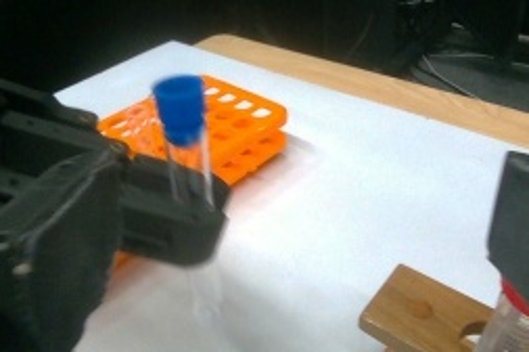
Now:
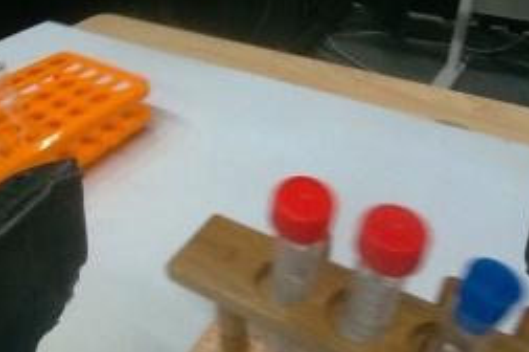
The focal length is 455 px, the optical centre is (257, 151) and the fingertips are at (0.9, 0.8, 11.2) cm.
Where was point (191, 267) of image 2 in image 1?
[386, 320]
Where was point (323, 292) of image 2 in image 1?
out of view
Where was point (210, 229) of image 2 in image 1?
[398, 280]
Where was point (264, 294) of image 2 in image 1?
out of view
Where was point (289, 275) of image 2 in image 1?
[503, 348]
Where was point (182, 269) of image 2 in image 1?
[377, 321]
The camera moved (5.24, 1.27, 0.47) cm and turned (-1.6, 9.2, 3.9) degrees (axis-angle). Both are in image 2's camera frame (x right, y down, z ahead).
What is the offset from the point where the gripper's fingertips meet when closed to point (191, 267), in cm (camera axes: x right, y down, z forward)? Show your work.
Match in image 1: (386, 320)
Lens distortion: small
Corrected for the turn = (386, 320) rotated by (1.6, -9.2, -3.9) degrees = (319, 294)
Parallax in x = 319 − 191 = 128 px
Pixels from centre = 319 − 257 = 62 px
Depth = (focal length × move right − pixels from centre × move ahead) / parallax = (455 × 5.24 − 62 × 0.47) / 128 = (2384.2 − 29.14) / 128 = 2355.06 / 128 = 18.4 cm
Right of the camera = (x − centre x) × depth / focal length = (191 − 257) × 18.4 / 455 = -2.7 cm
Down from the camera = (y − centre y) × depth / focal length = (267 − 151) × 18.4 / 455 = 4.7 cm
Offset = (right, down, depth) − fingertips = (-2.7, 4.7, 18.4) − (0.9, 0.8, 11.2) = (-3.6, 3.9, 7.2) cm
Would closing now pinch that exact spot? no
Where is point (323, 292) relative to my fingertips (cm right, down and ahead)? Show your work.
Match in image 1: out of view, so can't triangulate
Depth by eye ≈ 16.8 cm
Right of the camera = (x − centre x) × depth / focal length = (323 − 257) × 16.8 / 455 = 2.4 cm
Down from the camera = (y − centre y) × depth / focal length = (292 − 151) × 16.8 / 455 = 5.2 cm
Offset = (right, down, depth) − fingertips = (2.4, 5.2, 16.8) − (0.9, 0.8, 11.2) = (1.5, 4.4, 5.6) cm
Would closing now pinch that exact spot? no
